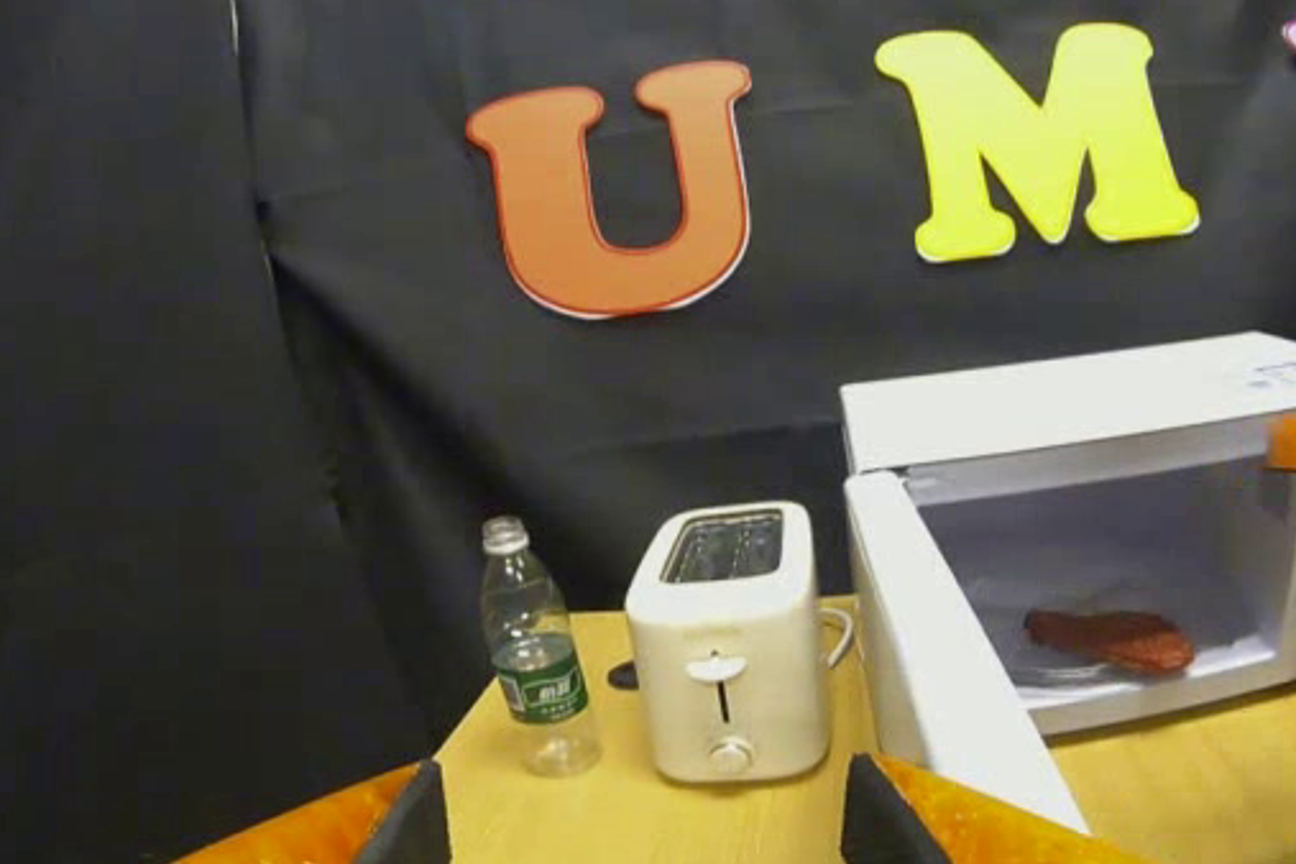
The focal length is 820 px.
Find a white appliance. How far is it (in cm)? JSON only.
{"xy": [722, 599], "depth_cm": 47.2}
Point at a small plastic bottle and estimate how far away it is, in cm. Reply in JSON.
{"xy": [517, 599], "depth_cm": 50.0}
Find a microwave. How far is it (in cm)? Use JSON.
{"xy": [1131, 535], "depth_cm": 59.8}
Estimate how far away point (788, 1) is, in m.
0.777
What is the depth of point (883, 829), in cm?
12.0
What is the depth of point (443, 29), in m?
0.797
